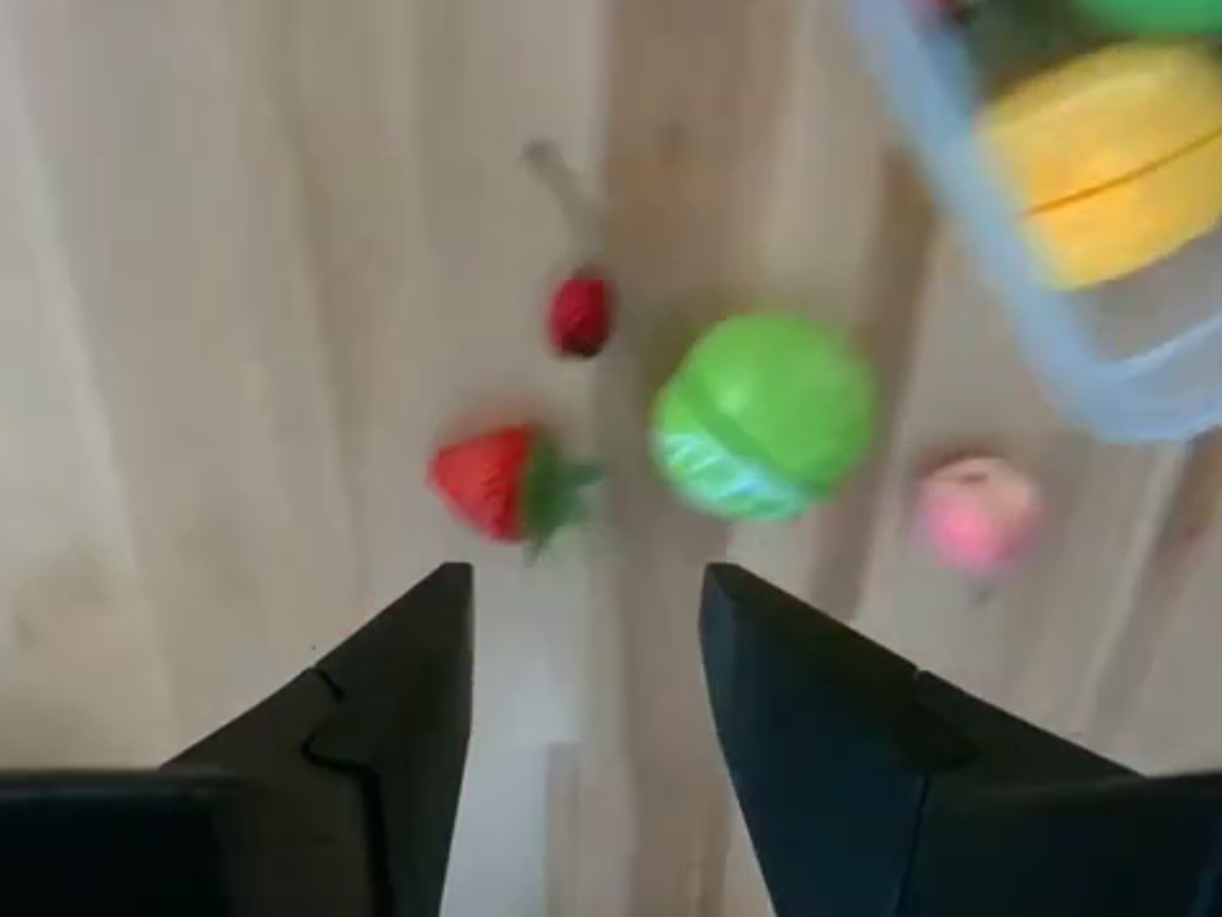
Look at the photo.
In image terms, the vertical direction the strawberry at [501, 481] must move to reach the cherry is up.
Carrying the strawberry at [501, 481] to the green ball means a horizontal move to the right in the frame.
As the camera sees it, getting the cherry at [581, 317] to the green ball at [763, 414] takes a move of 4.2cm to the right, 2.4cm down and 1.1cm back.
